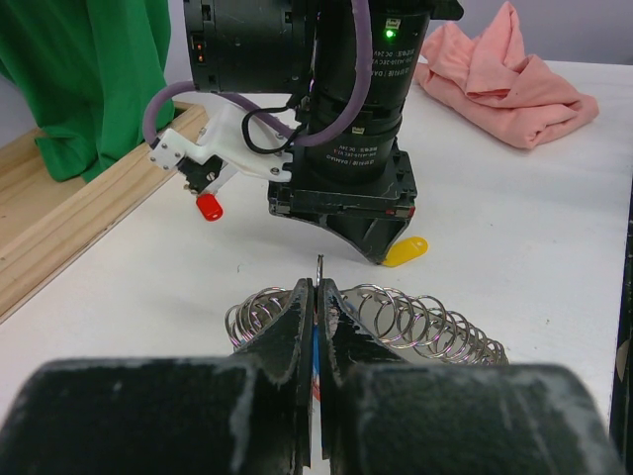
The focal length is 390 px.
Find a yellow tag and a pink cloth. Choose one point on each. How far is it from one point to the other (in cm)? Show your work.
Yellow tag: pixel (406, 250), depth ≈ 34.8 cm
Pink cloth: pixel (504, 84), depth ≈ 43.4 cm
Gap across the image ≈ 22.7 cm
Depth gap = 43.4 − 34.8 = 8.6 cm
Distance = √(gap across the image² + depth gap²) = √(22.7² + 8.6²) = 24.3 cm
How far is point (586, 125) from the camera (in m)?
0.441
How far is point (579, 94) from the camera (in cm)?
41.3
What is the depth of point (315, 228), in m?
0.395
